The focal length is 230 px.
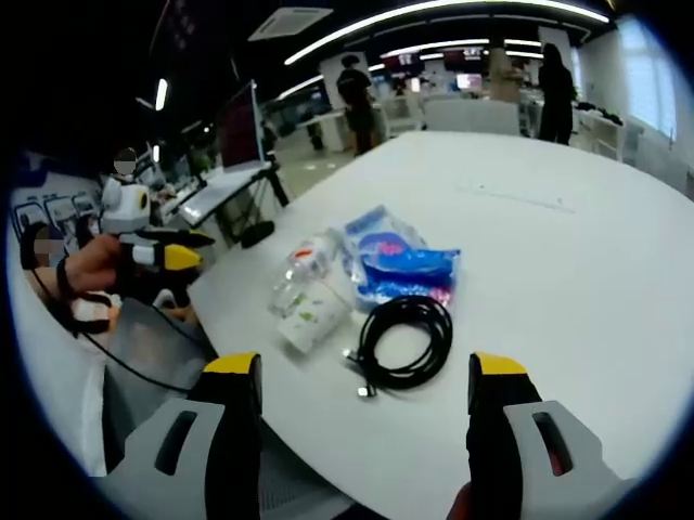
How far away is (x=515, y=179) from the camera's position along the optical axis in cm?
45.9

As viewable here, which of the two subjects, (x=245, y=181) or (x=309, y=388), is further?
(x=245, y=181)

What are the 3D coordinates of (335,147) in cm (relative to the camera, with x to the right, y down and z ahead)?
(-41.2, -199.1, 397.1)

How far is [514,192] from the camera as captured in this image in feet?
1.37

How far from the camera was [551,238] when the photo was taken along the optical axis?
0.29 meters

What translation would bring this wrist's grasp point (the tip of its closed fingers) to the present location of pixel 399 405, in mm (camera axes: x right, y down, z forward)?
(31, 97, 65)

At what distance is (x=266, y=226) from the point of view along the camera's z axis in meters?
0.55

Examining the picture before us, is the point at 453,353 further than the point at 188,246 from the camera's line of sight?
No

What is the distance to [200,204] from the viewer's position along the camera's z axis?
52.4 centimetres

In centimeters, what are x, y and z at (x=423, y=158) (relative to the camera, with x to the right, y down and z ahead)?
(21.8, -31.7, 69.5)

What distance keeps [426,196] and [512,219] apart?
0.20 meters

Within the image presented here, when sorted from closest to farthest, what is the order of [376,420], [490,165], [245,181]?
[376,420], [245,181], [490,165]

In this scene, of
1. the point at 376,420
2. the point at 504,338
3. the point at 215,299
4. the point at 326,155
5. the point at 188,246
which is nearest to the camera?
the point at 376,420

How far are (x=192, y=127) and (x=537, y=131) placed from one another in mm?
5701

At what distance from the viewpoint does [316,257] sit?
1.146 feet

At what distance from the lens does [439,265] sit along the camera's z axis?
26.6 centimetres

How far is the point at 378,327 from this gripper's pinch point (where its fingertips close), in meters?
0.14

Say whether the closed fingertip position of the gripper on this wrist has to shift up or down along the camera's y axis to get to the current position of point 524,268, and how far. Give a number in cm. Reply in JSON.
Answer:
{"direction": "up", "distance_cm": 3.5}

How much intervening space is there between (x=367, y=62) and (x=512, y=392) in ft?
14.50

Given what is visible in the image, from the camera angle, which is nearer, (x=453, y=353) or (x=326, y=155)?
(x=453, y=353)

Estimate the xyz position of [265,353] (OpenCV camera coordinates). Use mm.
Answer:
(-129, 139, 281)

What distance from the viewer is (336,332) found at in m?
0.28

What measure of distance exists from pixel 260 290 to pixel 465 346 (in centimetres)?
34.4

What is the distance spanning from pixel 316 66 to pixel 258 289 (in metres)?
4.99

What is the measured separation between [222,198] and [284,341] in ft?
1.25

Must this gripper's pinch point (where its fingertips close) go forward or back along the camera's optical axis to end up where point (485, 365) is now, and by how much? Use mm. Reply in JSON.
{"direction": "back", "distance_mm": 44}

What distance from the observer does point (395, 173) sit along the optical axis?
639 millimetres
